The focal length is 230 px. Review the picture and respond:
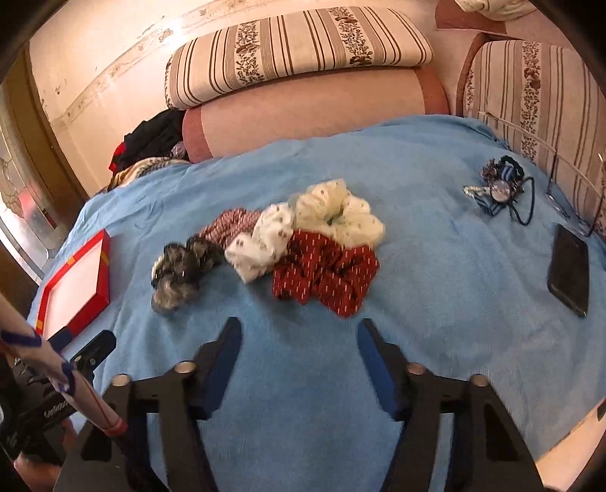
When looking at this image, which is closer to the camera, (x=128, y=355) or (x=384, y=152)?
(x=128, y=355)

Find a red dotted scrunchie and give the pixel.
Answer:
(326,274)

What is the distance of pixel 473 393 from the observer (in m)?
0.054

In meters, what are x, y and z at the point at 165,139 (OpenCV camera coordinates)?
(-0.463, -0.423, 0.628)

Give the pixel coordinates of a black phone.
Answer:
(570,269)

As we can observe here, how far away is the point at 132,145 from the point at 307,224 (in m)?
0.859

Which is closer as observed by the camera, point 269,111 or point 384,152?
point 384,152

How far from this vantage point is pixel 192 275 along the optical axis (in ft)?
0.725

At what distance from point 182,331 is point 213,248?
0.338 feet

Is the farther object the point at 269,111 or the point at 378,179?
the point at 269,111

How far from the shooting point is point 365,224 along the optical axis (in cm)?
24.6

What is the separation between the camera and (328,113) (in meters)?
0.513

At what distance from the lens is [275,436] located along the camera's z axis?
0.460 feet

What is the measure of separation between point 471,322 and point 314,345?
143 mm

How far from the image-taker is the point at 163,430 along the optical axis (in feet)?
0.146

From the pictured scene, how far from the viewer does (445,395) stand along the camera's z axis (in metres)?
0.058

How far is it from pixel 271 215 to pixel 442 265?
0.602 feet

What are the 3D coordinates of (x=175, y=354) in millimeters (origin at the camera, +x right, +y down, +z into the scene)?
(-128, 96, 204)

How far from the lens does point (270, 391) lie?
0.166 m
